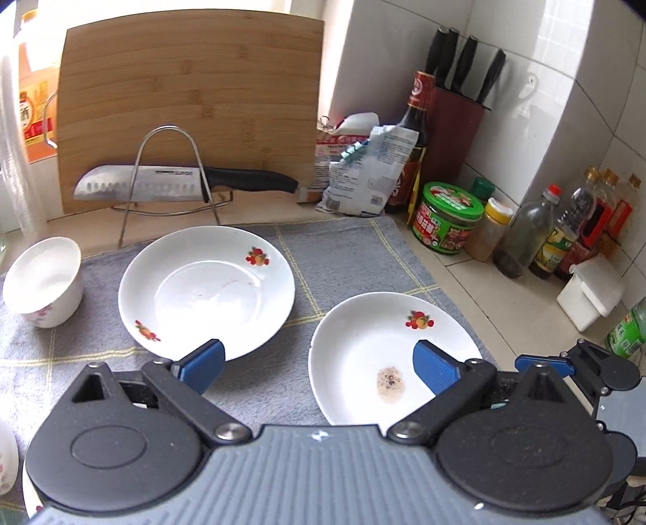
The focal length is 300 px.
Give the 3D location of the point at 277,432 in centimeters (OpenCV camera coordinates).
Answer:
(-0.9, 3.4, 5.7)

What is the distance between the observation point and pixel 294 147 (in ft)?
1.257

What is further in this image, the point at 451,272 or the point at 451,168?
the point at 451,168

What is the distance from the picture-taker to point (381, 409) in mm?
247

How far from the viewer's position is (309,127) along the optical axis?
37.9 cm

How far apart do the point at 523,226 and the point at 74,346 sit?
617 millimetres

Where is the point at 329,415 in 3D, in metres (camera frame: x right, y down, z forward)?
(0.008, 0.112, 0.219)

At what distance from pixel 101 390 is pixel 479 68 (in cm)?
64.1

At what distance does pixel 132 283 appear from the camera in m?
0.269

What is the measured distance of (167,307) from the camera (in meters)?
0.284

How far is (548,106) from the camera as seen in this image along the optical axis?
316 mm

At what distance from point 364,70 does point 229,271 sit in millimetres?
385

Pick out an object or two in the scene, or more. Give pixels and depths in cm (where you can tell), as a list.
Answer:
- green-lidded jar (448,218): 40.9 cm
- small bowl (42,283)
- wire rack (170,182)
- speckled plate (392,355): 29.2 cm
- cutting board (190,105): 30.1 cm
- knife block (456,117): 41.3 cm

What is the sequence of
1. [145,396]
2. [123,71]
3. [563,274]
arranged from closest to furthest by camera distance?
[145,396] < [123,71] < [563,274]

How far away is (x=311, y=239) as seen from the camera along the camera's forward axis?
41.0 cm

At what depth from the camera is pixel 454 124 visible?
42.1 cm

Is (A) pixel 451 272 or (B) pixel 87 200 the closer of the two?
(B) pixel 87 200

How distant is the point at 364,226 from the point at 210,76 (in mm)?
303
